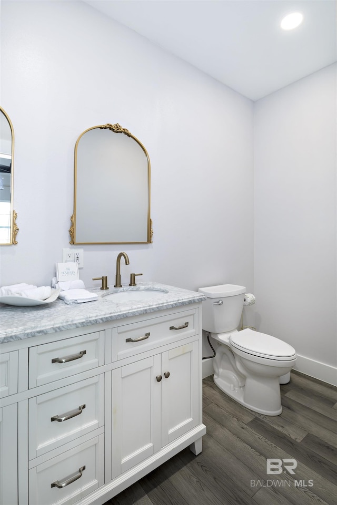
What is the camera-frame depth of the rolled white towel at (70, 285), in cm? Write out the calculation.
Opposite edges: (52, 286), (84, 284)
Physical span across the view ≈ 17.4 cm
Span in pixels = √((84 - 52)² + (286 - 284)²) = 32 px
Focal length ≈ 240 px
Distance = focal length × physical span / span in pixels = 240 × 17.4 / 32 = 130.5 cm
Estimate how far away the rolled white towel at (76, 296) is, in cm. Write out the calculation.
Opposite edges: (59, 298), (97, 294)
Physical span across the view ≈ 18.7 cm
Span in pixels = √((97 - 59)² + (298 - 294)²) = 38 px
Distance = focal length × physical span / span in pixels = 240 × 18.7 / 38 = 118.1 cm
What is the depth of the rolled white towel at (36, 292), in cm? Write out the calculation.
Opposite edges: (17, 291), (51, 294)
Physical span across the view ≈ 15.4 cm
Span in pixels = √((51 - 17)² + (294 - 291)²) = 34 px
Distance = focal length × physical span / span in pixels = 240 × 15.4 / 34 = 108.7 cm
